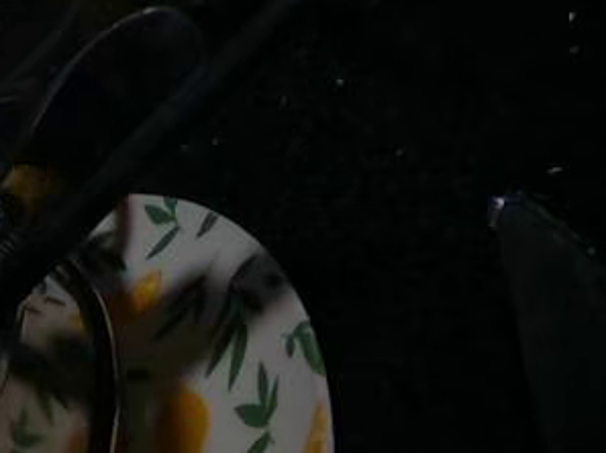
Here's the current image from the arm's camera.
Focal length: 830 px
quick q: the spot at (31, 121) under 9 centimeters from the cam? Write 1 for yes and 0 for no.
0
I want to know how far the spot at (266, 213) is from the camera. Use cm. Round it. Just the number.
22
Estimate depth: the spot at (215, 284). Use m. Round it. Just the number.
0.21
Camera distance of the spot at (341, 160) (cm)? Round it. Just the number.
22
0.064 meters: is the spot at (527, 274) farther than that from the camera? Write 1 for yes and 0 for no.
1
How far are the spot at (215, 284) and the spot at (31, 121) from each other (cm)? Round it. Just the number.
7
